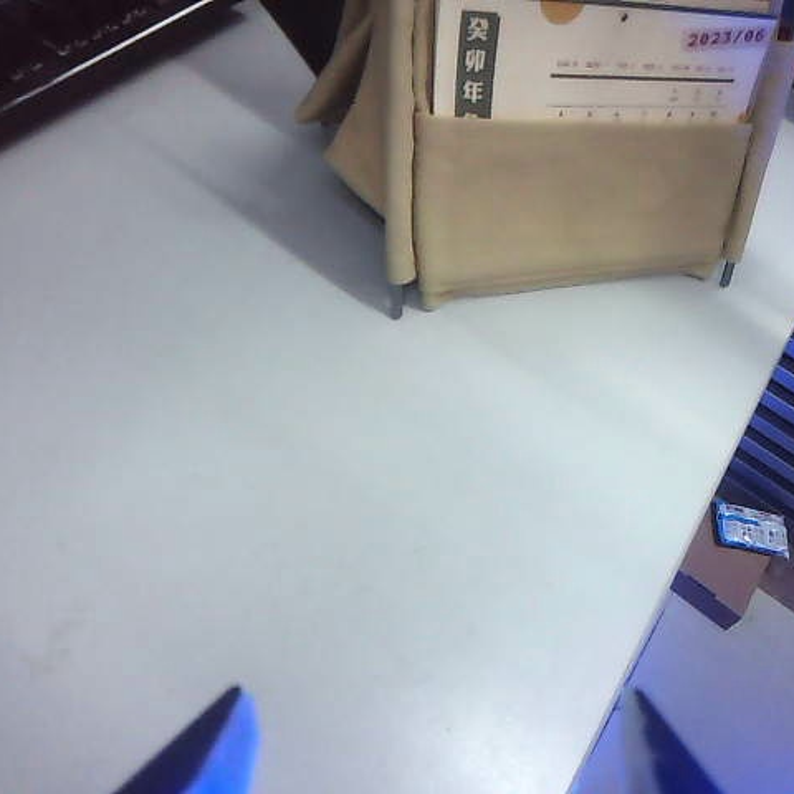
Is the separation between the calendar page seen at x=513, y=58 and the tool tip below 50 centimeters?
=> yes
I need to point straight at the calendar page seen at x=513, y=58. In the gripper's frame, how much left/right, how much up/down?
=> 0.9 centimeters right / 5.3 centimeters up
